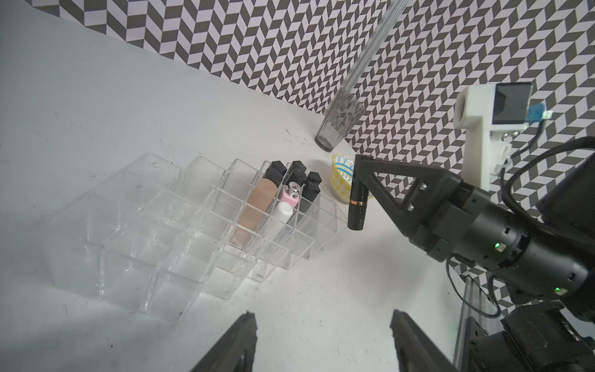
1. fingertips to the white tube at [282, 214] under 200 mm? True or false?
True
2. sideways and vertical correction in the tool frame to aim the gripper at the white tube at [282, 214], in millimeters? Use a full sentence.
It's 36 mm left and 29 mm down in the gripper's frame.
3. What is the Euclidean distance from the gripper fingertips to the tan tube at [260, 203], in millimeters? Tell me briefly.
144 mm away.
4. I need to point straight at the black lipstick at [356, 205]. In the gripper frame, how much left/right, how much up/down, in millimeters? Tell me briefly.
It's 45 mm right and 21 mm down.
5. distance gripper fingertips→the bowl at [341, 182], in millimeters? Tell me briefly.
334 mm away.
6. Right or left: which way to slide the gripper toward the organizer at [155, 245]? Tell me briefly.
Pretty sure it's left.
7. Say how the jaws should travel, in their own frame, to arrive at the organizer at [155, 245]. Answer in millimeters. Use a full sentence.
The gripper should go 150 mm left, 35 mm down and 92 mm forward.
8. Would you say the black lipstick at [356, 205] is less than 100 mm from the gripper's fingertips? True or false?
False
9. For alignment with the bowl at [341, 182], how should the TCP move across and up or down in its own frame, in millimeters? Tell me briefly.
It's 52 mm right and 70 mm down.
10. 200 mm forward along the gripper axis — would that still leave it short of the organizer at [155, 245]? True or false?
False
